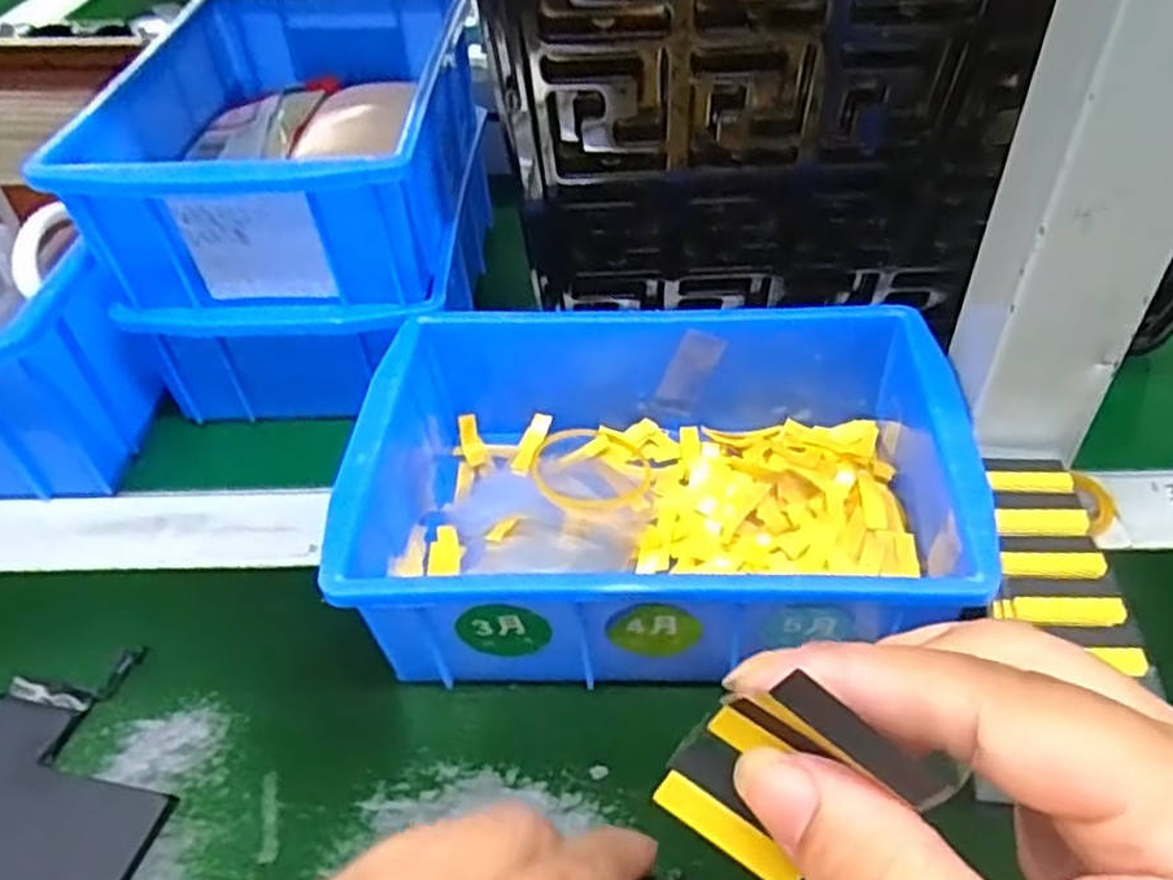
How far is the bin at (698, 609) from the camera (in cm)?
31.4
